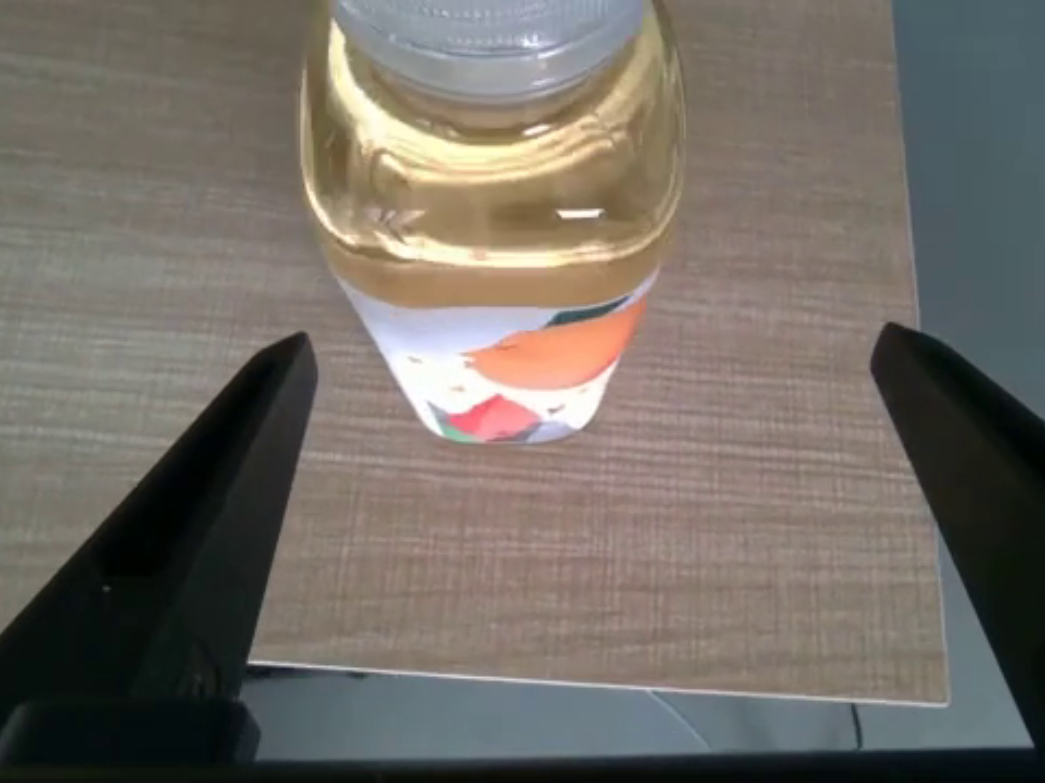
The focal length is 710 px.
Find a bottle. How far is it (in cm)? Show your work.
Position in the image: (517, 325)
Edge pixels: (316, 221), (669, 221)
Size in pixels = 669 - 316 = 353 px
True size: about 5.5 cm
Depth = focal length * true size / size in pixels = 710 * 5.5 / 353 = 11.1 cm
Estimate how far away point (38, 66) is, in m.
0.27
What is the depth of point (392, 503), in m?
0.23
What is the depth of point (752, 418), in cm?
24.4
